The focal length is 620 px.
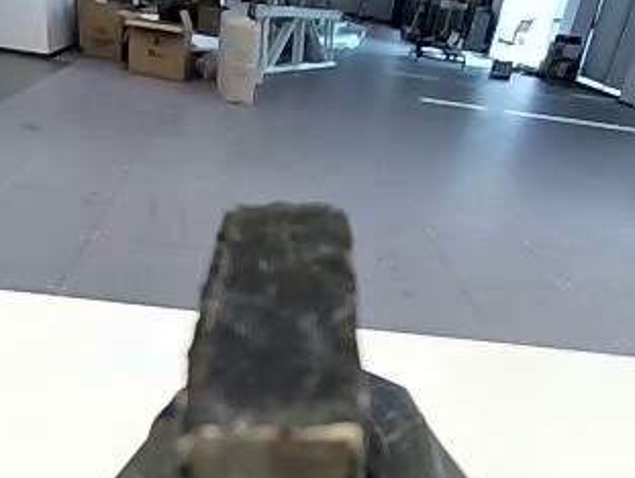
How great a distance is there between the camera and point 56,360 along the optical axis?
395 mm

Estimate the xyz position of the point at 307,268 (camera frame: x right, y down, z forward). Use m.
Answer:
(-0.001, 0.003, 0.068)

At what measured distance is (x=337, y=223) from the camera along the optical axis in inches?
2.96

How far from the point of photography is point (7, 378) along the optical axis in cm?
37.1

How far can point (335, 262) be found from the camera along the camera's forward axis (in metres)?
0.069

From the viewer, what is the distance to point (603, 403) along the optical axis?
446 millimetres

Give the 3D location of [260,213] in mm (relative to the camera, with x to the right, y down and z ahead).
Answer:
(-7, -3, 78)

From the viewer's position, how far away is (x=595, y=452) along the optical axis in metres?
0.390

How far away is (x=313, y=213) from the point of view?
3.04 inches

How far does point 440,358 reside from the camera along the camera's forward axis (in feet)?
1.545
